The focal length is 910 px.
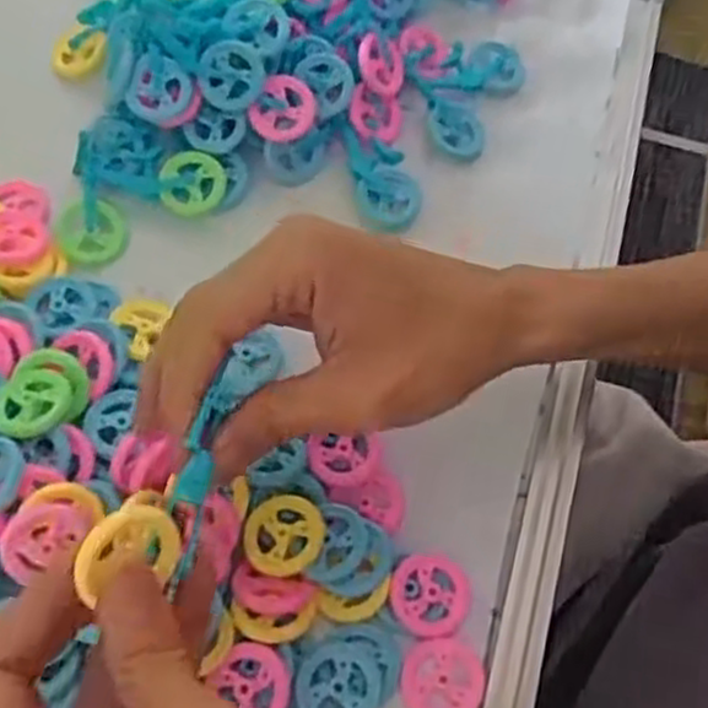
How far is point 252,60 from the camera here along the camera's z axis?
40.1cm

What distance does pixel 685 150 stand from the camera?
1.088 metres

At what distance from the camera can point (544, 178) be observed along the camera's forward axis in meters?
0.446

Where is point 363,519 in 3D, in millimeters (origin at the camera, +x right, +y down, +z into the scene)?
(4, 62, 348)

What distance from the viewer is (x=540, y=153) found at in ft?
1.470

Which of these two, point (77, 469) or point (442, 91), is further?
point (442, 91)

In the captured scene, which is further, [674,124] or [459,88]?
[674,124]

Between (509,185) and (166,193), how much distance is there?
0.164 meters

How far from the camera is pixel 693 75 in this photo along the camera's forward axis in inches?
43.96

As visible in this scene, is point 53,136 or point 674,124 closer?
point 53,136

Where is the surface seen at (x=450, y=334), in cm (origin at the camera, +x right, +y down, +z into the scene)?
(3.1, -0.6, 28.7)

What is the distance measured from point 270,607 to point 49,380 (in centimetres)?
11.9

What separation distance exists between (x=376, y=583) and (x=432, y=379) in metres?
0.093

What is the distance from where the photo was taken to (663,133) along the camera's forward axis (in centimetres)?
110.7

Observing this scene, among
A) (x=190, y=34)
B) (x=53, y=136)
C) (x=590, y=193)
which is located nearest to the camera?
(x=190, y=34)

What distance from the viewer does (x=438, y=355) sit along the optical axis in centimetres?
28.7

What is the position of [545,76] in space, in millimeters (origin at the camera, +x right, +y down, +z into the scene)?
(99, -144, 466)

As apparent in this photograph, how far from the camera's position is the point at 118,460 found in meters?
0.340

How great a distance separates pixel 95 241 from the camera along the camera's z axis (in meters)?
0.402

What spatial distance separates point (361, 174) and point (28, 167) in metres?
0.227

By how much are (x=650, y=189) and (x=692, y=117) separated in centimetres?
11.6

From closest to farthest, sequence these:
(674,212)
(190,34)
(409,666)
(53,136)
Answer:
(409,666) < (190,34) < (53,136) < (674,212)

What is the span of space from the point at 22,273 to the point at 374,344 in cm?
18.2
